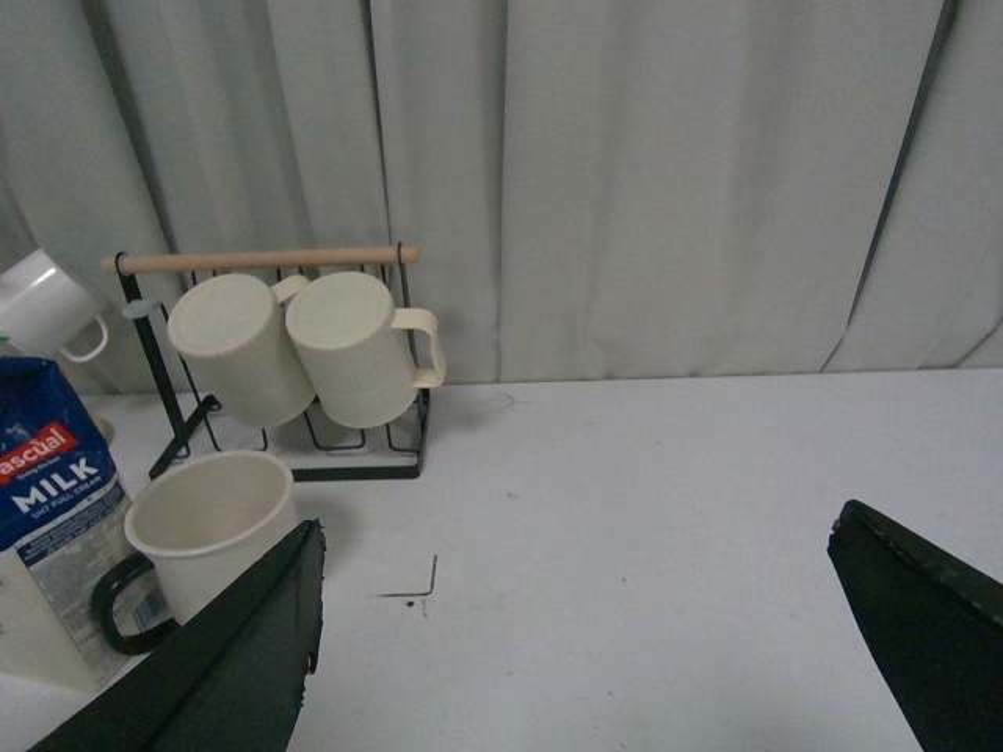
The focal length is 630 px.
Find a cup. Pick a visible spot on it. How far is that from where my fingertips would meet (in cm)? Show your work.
Where the fingertips would meet: at (551, 523), depth ≈ 10.0 cm
Cup: at (347, 328), depth ≈ 43.3 cm
Forward = object depth - fingertip depth = 43.3 - 10.0 = 33.3 cm
Right of the fingertips ≈ -11.5 cm
Down from the fingertips ≈ -6.1 cm
Total distance = √(forward² + right² + down²) = √(33.3² + (-11.5)² + (-6.1)²) = 35.8 cm
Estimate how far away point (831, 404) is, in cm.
61.7
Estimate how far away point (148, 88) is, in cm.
48.6
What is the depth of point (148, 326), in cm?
49.6
